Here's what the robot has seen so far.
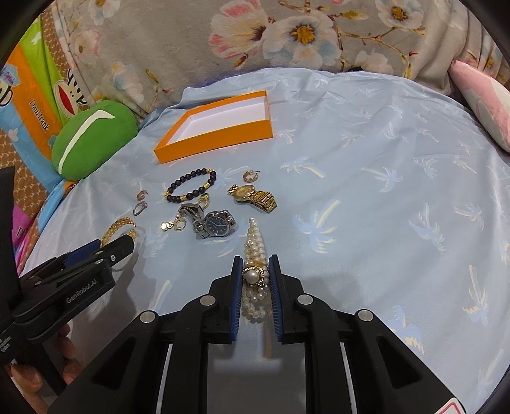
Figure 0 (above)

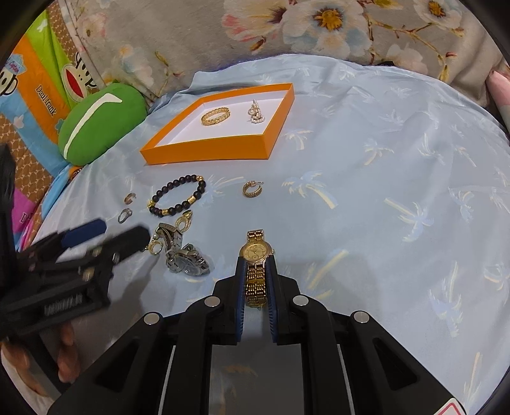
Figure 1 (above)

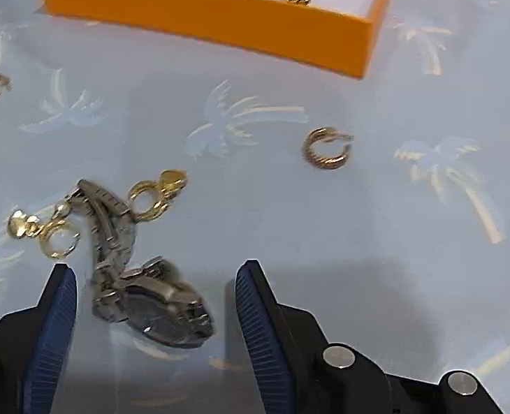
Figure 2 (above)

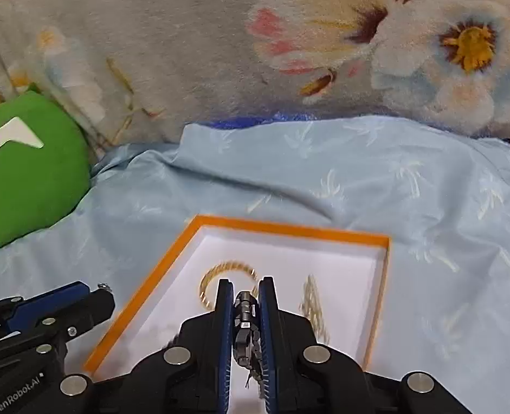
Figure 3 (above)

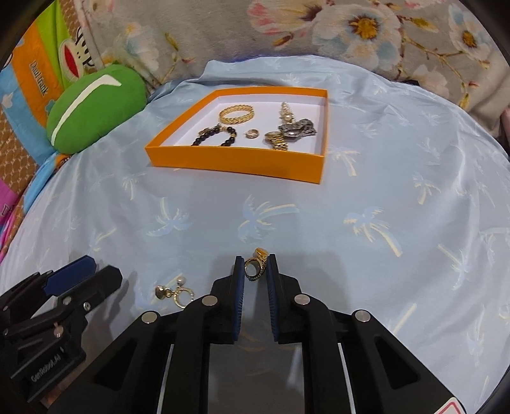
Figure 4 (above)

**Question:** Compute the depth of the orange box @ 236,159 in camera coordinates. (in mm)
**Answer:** About 182 millimetres.

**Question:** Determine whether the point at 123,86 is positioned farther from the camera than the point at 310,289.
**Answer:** Yes.

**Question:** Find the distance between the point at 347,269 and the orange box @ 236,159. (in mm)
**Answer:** About 135 millimetres.

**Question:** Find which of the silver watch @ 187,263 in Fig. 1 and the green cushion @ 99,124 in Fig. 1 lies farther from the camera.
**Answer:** The green cushion.

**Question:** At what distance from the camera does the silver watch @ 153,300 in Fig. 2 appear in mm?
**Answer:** About 121 millimetres.

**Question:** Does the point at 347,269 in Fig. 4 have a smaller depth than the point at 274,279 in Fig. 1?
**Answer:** No.

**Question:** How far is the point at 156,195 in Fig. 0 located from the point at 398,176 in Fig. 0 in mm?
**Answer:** About 308 millimetres.

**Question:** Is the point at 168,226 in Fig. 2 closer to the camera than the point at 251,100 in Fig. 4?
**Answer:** Yes.

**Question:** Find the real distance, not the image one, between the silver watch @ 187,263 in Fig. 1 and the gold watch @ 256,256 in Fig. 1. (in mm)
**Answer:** About 51 millimetres.

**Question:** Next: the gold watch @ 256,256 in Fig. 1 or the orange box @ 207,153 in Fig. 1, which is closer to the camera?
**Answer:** The gold watch.

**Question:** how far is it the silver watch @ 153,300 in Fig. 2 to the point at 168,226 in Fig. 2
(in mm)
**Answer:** About 35 millimetres.

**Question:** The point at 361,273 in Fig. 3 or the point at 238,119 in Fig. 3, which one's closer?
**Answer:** The point at 361,273 in Fig. 3.

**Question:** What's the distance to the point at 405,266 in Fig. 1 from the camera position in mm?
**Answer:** About 104 millimetres.

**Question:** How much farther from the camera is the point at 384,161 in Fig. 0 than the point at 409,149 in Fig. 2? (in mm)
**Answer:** 28 millimetres.

